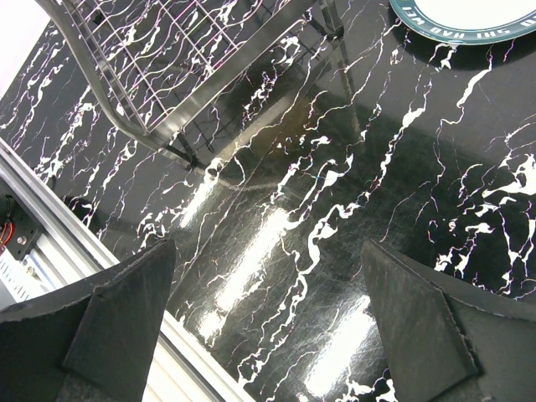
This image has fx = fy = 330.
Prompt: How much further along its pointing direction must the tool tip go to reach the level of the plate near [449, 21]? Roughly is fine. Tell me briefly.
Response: About 30 cm.

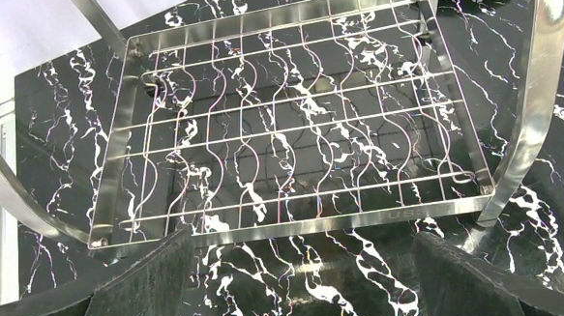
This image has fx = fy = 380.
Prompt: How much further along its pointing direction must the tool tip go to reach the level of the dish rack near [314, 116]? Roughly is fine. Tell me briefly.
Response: About 29 cm.

